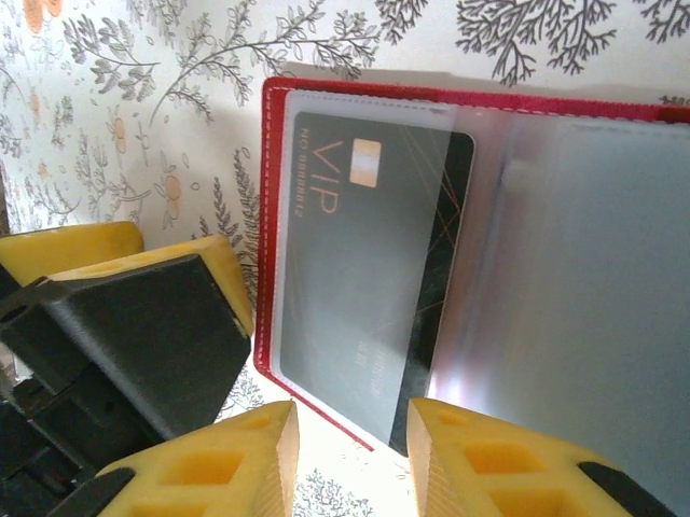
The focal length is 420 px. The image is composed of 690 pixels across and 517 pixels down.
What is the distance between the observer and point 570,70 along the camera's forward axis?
8.1 cm

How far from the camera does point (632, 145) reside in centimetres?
7.4

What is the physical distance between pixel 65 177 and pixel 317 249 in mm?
246

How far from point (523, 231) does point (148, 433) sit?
0.357 feet

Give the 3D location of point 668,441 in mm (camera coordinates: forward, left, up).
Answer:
(78, -60, -34)

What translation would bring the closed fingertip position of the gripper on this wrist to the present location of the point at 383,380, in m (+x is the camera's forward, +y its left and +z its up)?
(0.024, -0.009, 0.001)

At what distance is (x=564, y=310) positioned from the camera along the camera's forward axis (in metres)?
0.08

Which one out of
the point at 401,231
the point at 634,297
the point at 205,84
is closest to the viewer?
the point at 634,297

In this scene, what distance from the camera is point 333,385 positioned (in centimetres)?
13.2

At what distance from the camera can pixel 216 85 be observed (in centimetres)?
15.5

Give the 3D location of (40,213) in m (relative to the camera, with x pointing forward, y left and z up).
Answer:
(0.338, 0.250, 0.036)

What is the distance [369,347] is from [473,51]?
0.08m

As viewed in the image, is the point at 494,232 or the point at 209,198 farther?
the point at 209,198

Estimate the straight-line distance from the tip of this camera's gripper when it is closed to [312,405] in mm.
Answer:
55

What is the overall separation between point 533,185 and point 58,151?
1.018ft

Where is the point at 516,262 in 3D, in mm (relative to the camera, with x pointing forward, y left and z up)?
(88, -35, -1)

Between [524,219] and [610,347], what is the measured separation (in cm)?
3.0

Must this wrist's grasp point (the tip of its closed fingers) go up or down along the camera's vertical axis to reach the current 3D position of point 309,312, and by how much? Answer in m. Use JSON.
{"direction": "up", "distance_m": 0.018}

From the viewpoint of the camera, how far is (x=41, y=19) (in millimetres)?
259

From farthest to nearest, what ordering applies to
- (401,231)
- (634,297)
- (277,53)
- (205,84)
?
1. (205,84)
2. (277,53)
3. (401,231)
4. (634,297)

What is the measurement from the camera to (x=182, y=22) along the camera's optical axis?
0.16 m

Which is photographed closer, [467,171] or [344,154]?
[467,171]

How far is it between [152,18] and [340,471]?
196mm

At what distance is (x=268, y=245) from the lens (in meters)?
0.14

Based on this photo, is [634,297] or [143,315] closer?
[634,297]

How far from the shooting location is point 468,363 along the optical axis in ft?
0.33

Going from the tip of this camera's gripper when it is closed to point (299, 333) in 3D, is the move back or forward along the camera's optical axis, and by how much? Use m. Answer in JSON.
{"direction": "forward", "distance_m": 0.045}
